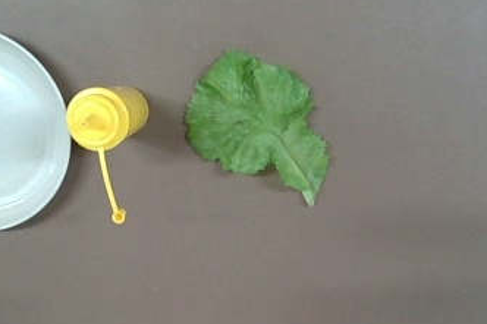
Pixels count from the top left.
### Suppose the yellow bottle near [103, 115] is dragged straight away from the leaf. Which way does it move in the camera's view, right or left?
left

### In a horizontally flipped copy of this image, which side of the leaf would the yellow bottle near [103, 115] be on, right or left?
right

